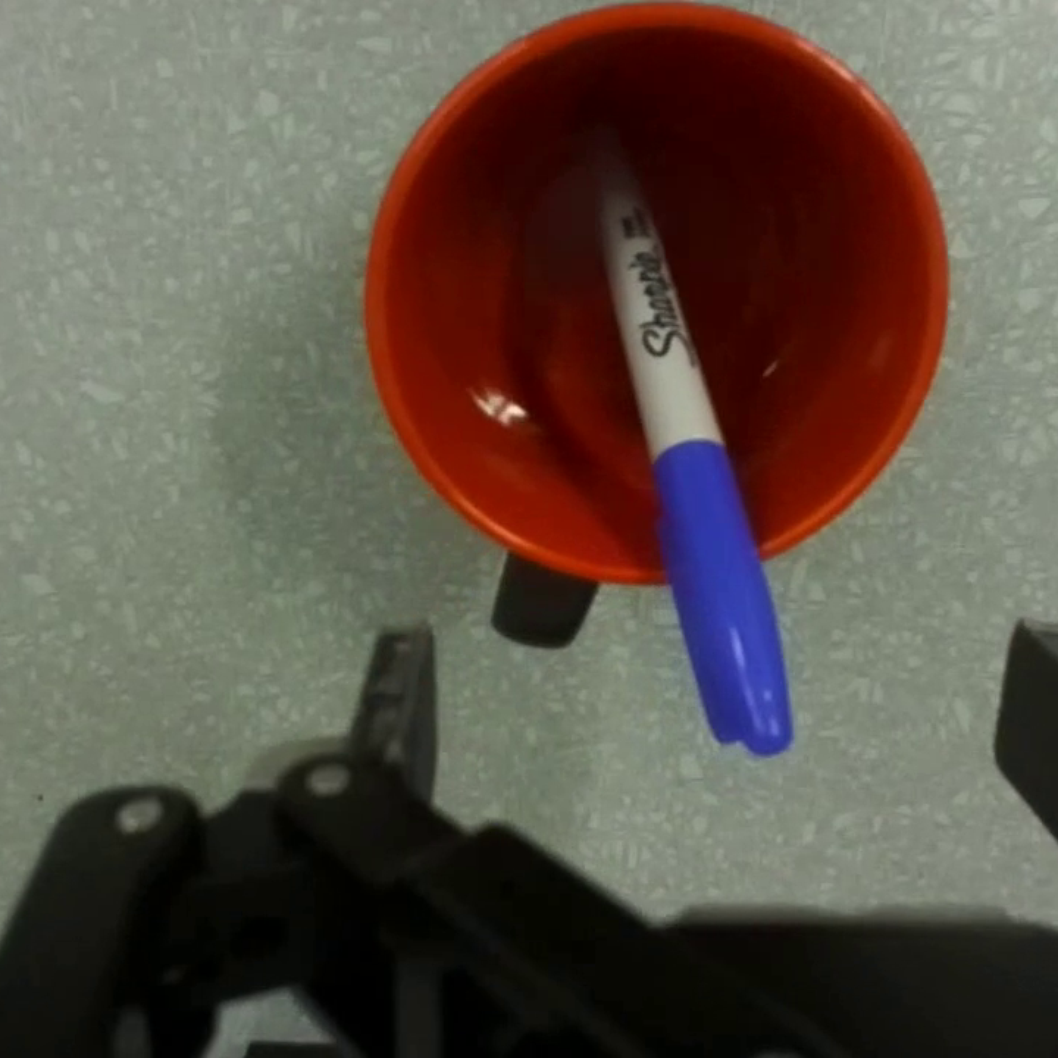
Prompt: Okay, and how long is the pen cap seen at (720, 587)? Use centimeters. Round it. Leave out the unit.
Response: 5

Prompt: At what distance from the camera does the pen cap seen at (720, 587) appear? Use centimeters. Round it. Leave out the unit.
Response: 16

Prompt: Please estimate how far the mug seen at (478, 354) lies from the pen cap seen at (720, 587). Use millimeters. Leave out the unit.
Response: 85

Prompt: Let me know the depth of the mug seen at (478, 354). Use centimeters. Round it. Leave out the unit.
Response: 23

